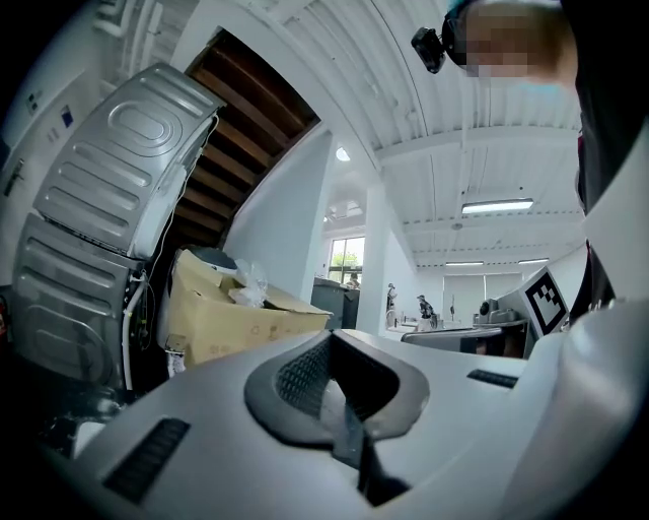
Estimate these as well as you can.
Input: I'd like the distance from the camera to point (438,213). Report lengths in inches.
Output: I'd estimate 101.6 in.
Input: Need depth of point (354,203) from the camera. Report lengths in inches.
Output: 117.3 in, roughly.
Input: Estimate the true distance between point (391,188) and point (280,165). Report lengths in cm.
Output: About 168.2 cm apart.
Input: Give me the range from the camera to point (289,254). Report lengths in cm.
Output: The camera is 106.2 cm from point (289,254).
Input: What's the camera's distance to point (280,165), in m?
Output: I'd estimate 1.760 m.
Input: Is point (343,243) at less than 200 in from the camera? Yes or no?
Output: yes
